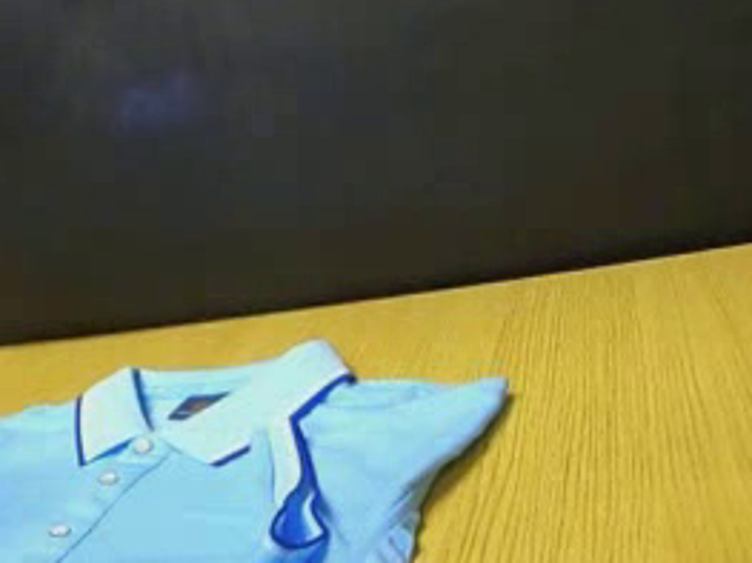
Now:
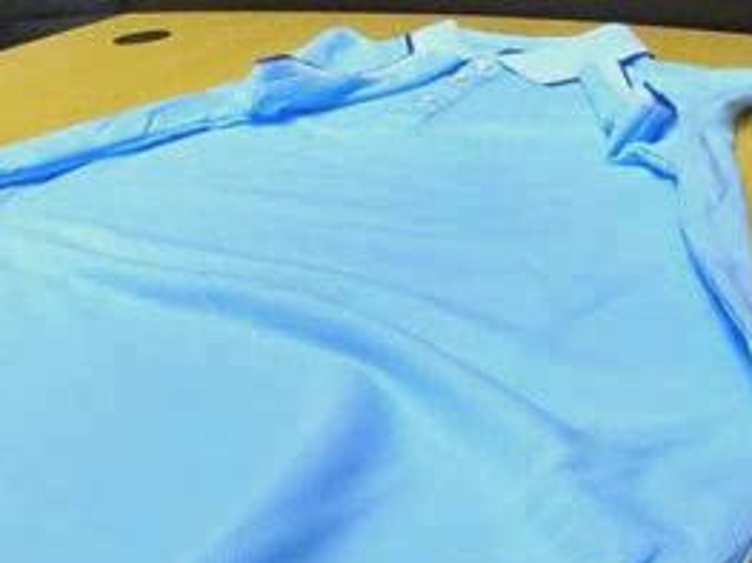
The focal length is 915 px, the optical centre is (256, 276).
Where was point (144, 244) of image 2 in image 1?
out of view
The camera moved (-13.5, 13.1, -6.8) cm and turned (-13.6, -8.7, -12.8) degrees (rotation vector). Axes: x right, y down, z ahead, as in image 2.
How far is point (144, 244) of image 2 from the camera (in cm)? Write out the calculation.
Same point in image 1: out of view, so can't triangulate
Depth by eye ≈ 34.6 cm
